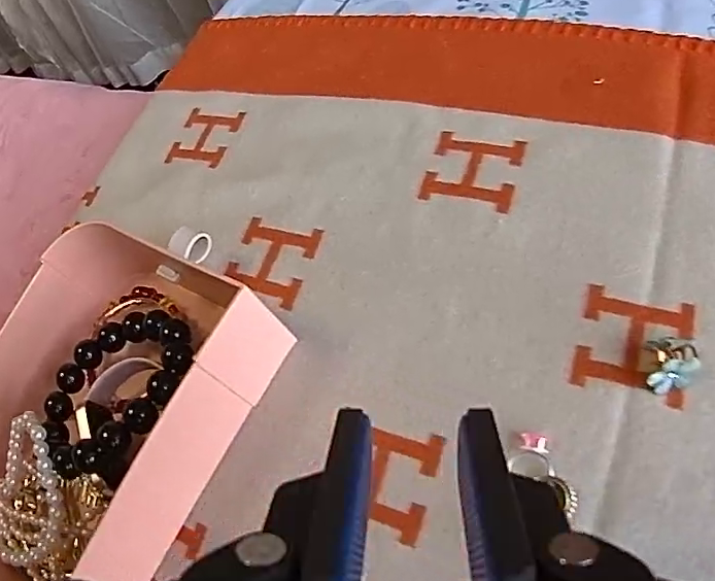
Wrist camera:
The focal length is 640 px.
The estimated depth of the spot at (208, 238) from the camera is 12.9 in.
Given the spot at (165, 178) and the spot at (109, 360), the farther one from the lens is the spot at (165, 178).
The depth at the spot at (92, 35) is 55.8 in.
